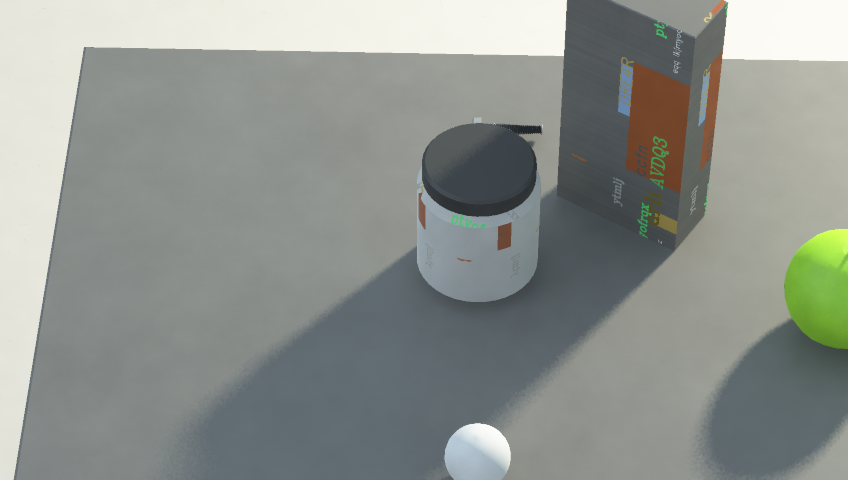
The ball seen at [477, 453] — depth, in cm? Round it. ~165 centimetres
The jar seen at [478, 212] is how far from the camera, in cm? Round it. ~172 centimetres
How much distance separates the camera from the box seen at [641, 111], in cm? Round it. ~175 centimetres
